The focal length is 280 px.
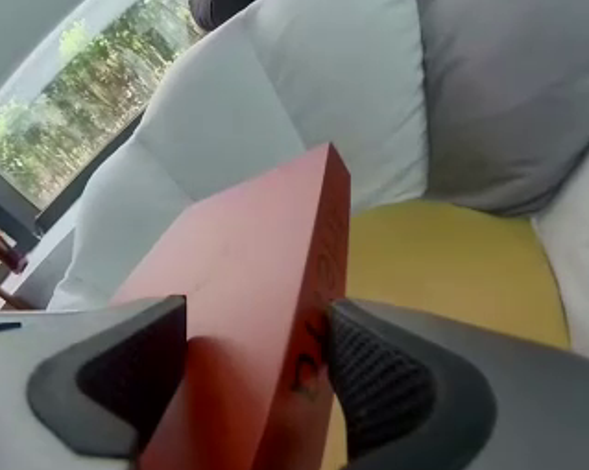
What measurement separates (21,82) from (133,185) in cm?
54.6

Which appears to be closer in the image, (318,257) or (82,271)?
(318,257)

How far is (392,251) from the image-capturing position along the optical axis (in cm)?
29.2

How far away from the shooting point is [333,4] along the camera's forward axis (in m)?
0.261

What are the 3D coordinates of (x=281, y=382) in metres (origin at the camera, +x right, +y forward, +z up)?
(-0.003, 0.083, -0.045)

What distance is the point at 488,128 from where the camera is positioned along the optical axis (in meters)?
0.226

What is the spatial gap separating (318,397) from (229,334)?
38mm

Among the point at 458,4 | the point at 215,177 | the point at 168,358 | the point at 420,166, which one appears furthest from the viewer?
the point at 215,177

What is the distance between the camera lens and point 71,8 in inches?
14.37

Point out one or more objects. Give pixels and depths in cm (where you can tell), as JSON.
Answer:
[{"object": "grey cushion", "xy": [517, 80]}, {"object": "yellow seat cushion", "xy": [462, 266], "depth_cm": 24.4}]

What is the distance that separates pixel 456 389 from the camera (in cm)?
5.4

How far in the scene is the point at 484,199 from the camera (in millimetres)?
260

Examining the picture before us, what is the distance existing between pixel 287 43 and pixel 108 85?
70.2cm

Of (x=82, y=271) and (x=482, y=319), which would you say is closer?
(x=482, y=319)

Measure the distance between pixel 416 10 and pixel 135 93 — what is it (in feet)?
2.657

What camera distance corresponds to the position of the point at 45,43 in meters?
0.384

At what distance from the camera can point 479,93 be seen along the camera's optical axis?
0.713 feet

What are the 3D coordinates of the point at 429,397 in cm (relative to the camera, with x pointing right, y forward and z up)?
(3.0, 5.9, -3.7)
